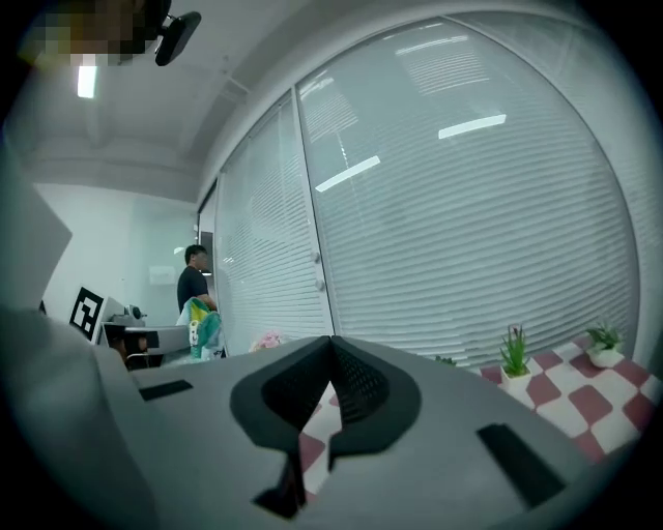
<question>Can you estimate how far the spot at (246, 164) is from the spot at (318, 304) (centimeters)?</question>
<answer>112.9 centimeters.</answer>
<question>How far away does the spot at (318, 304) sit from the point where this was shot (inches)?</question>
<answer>20.8 inches.</answer>
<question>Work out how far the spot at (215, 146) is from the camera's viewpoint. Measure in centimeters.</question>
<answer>154.6 centimeters.</answer>
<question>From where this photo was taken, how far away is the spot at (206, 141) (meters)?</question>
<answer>1.656 meters.</answer>
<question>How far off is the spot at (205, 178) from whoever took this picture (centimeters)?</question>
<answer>159.1 centimeters.</answer>
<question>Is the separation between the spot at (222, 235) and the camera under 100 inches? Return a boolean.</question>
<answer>True</answer>
